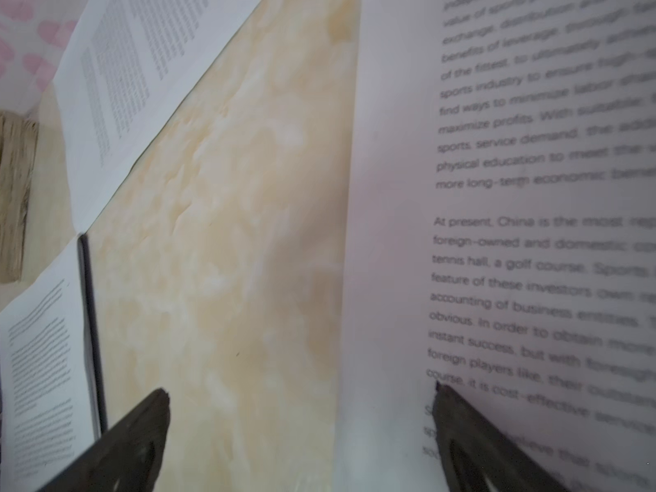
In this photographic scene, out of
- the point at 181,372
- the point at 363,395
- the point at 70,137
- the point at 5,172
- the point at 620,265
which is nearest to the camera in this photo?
the point at 620,265

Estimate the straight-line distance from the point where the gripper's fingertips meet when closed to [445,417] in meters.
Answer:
0.047

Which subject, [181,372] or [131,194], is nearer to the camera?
[181,372]

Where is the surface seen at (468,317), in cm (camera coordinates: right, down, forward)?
(4.8, 2.3, 10.1)

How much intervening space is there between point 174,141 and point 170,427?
6.96 inches

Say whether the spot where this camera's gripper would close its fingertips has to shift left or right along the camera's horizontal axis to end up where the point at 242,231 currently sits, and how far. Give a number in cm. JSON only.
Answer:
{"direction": "left", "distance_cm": 3.7}

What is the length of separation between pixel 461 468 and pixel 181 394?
151mm

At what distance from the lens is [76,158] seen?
0.840 feet

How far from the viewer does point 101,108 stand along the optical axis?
0.240 m

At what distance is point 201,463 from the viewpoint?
14.9 cm

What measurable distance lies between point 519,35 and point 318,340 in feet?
0.426

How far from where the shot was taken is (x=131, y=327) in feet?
0.622

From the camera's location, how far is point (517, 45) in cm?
10.2

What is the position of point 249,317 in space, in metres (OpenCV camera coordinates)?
(-0.042, 0.036, 0.142)

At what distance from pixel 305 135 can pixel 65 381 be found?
0.294 m

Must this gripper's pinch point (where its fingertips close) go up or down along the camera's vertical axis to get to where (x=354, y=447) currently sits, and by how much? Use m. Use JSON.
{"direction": "down", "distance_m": 0.026}

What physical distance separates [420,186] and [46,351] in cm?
36.8

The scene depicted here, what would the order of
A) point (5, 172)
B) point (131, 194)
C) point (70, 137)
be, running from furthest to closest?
point (5, 172), point (70, 137), point (131, 194)

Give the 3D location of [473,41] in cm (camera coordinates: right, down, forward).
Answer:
(5.3, -7.1, 10.8)

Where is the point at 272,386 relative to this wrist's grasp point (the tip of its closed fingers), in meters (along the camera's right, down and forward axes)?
(-0.017, 0.014, 0.039)

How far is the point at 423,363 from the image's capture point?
0.346 feet

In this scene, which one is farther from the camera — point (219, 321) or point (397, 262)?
point (219, 321)

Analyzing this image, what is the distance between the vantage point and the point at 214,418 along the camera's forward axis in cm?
14.7

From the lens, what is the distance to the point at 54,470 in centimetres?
22.2

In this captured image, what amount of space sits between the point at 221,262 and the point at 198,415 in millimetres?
84

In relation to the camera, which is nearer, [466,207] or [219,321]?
[466,207]

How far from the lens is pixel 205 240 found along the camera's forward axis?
162 millimetres
